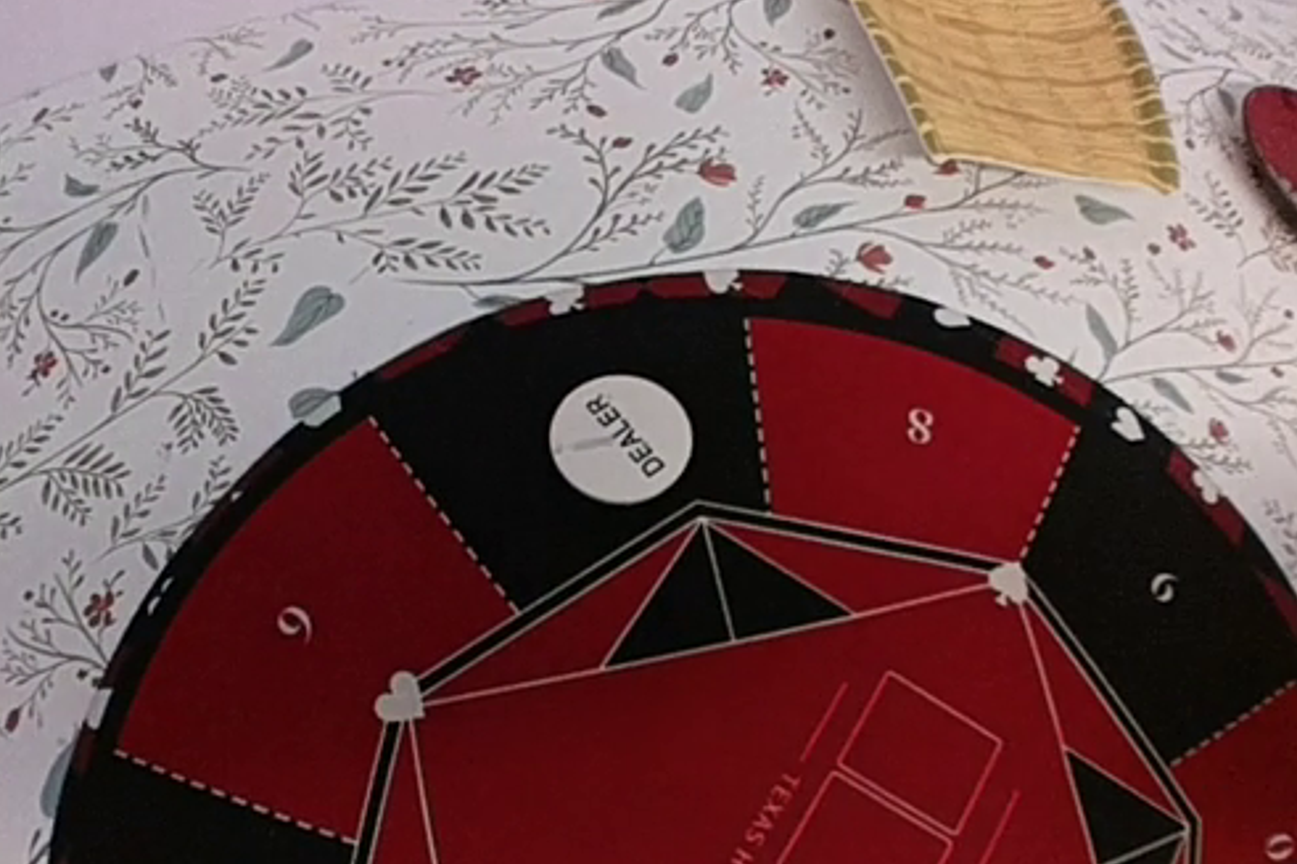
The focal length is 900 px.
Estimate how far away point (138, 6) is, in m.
0.34
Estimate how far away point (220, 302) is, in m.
0.31
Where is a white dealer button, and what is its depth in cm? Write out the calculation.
Position in the image: (614, 437)
Opposite edges: (558, 471), (683, 408)
Size in pixels = sqrt((683 - 558)^2 + (471 - 408)^2) = 140 px
Actual size ≈ 4.8 cm
Depth = focal length * actual size / size in pixels = 900 * 4.8 / 140 = 30.9 cm
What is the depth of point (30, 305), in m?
0.30
